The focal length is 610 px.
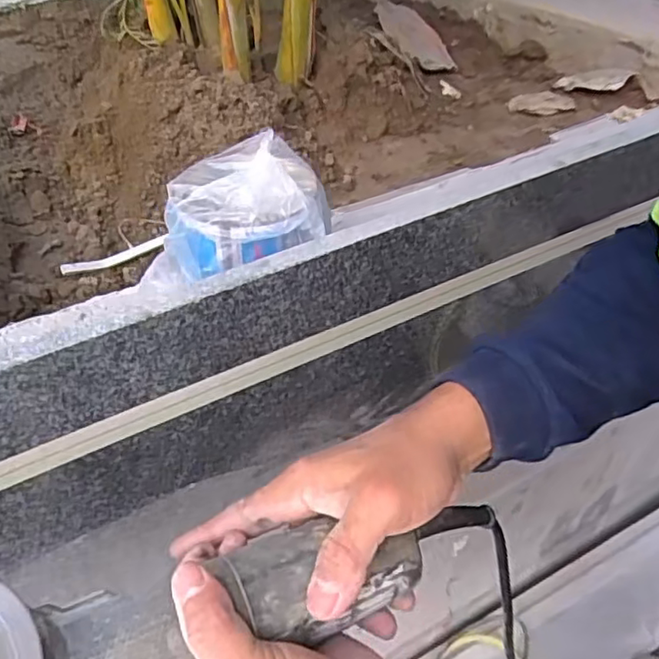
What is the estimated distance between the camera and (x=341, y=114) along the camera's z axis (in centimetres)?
105.6

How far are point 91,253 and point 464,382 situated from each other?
624 mm

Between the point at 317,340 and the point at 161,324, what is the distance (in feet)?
0.429

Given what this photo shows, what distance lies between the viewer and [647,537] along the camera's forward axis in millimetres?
1290

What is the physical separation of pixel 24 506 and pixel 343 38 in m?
0.964

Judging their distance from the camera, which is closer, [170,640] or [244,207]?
[170,640]

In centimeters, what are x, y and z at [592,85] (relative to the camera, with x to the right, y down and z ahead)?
(50.4, -47.6, 119.3)

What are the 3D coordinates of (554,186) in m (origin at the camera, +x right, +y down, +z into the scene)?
(0.175, -0.115, 0.491)

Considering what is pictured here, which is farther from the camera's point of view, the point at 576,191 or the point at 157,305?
the point at 576,191

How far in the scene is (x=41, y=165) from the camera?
1.004 m

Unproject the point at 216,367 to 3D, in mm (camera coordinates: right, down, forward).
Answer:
(-76, 23, 405)

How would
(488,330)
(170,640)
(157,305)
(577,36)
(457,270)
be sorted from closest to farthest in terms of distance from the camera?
(170,640) → (157,305) → (457,270) → (488,330) → (577,36)

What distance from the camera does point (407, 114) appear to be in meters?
1.121

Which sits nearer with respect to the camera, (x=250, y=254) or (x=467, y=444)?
(x=467, y=444)

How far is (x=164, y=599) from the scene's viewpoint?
290 millimetres

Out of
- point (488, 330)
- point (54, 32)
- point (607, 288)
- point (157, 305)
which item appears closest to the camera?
point (157, 305)

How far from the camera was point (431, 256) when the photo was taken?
0.460 metres

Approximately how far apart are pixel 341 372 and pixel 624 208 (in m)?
0.305

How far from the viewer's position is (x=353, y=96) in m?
1.073

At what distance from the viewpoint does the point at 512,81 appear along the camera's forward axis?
1.264 m

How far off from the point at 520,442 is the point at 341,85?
857 millimetres

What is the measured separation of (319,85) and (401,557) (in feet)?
2.978

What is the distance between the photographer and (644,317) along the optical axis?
0.397 m
